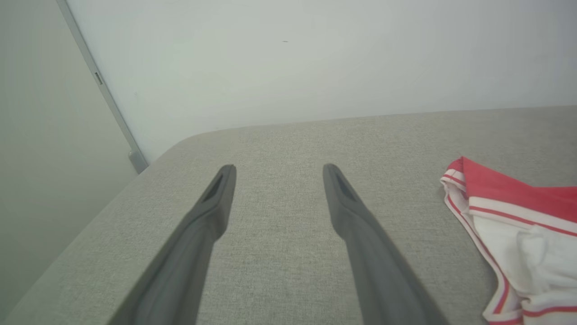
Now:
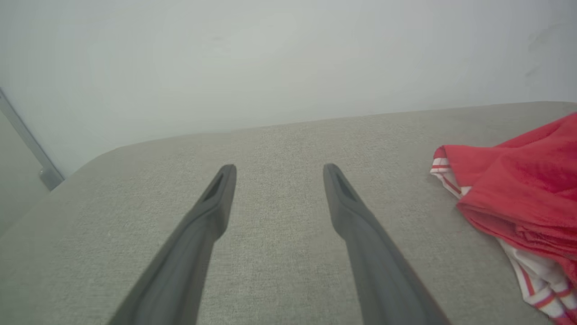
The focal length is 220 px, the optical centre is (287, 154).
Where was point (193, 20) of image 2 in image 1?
[266, 26]
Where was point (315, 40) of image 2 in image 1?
[375, 41]
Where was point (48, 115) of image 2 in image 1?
[140, 106]
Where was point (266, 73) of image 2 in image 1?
[326, 72]
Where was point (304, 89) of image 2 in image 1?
[360, 87]
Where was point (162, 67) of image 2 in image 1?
[236, 67]
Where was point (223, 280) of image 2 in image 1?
[306, 228]
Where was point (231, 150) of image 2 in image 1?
[298, 137]
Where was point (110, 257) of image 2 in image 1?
hidden
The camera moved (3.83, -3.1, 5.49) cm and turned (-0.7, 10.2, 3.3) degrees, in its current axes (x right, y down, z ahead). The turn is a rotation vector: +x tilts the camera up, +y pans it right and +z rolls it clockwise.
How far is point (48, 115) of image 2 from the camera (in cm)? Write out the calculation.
Match in image 1: (140, 106)
Lens distortion: too large to triangulate
Depth by eye ≈ 59.0 cm
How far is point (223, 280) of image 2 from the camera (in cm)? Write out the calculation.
Match in image 1: (306, 228)
Lens distortion: small
Without the rotation = (306, 228) rotated by (0.7, -10.2, -3.3) degrees = (271, 225)
Parallax in y = 225 − 280 = -55 px
Pixels from centre = 225 − 154 = 71 px
Depth = (focal length × move down − pixels from centre × move ahead) ÷ parallax = (220 × (-3.1) − 71 × 5.49) ÷ (-55) = (-682 − 389.79) ÷ (-55) = -1071.79 ÷ (-55) = 19.5 cm
